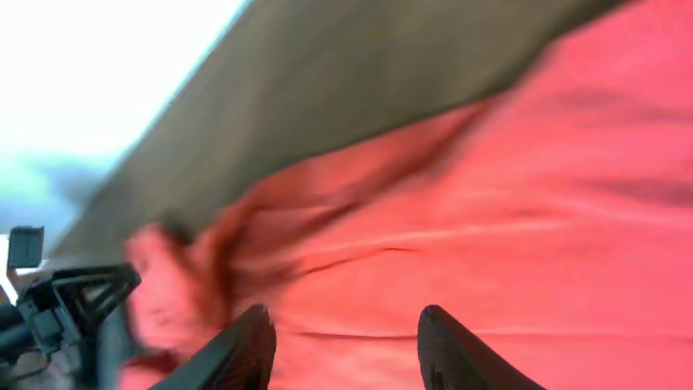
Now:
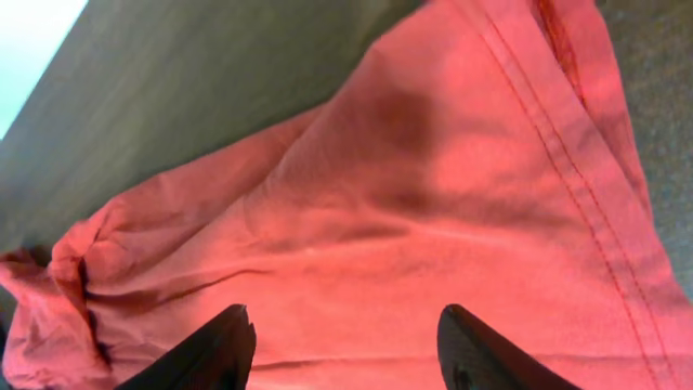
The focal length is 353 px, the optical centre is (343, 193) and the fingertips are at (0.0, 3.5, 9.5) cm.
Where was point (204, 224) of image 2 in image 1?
[351, 205]
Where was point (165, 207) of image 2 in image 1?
[312, 190]
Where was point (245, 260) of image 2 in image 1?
[390, 239]
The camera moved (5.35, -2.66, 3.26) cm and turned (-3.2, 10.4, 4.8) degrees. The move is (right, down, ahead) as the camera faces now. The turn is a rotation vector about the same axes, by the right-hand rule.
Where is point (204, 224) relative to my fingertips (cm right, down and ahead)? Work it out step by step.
In image 1: (351, 205)
Lens distortion: small
With the camera's turn undone = (351, 205) rotated by (3.2, -10.4, -4.8) degrees = (287, 187)
Shift in x = 287 - 204 = 83 px
Pixels from centre = 287 - 343 = -56 px
Depth = (focal length × move right - pixels from centre × move ahead) / shift = (353 × 5.35 - (-56) × 3.26) / 83 = (1888.55 - (-182.56)) / 83 = 2071.11 / 83 = 25.0 cm
Right of the camera = (x - centre x) × depth / focal length = (204 - 343) × 25.0 / 353 = -9.8 cm
Down from the camera = (y - centre y) × depth / focal length = (224 - 193) × 25.0 / 353 = 2.2 cm
Offset = (right, down, depth) - fingertips = (-9.8, 2.2, 25.0) - (0.0, 3.5, 9.5) = (-9.8, -1.3, 15.5) cm
If I closed now, would that point be between the fingertips? no
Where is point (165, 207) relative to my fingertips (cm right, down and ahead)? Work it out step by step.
In image 1: (312, 190)
Lens distortion: small
With the camera's turn undone = (312, 190) rotated by (3.2, -10.4, -4.8) degrees = (245, 175)
Shift in x = 245 - 165 = 80 px
Pixels from centre = 245 - 343 = -98 px
Depth = (focal length × move right - pixels from centre × move ahead) / shift = (353 × 5.35 - (-98) × 3.26) / 80 = (1888.55 - (-319.48)) / 80 = 2208.03 / 80 = 27.6 cm
Right of the camera ≈ -14.1 cm
Down from the camera ≈ 1.1 cm
Offset = (right, down, depth) - fingertips = (-14.1, 1.1, 27.6) - (0.0, 3.5, 9.5) = (-14.1, -2.4, 18.1) cm
If I closed now, would that point be between the fingertips? no
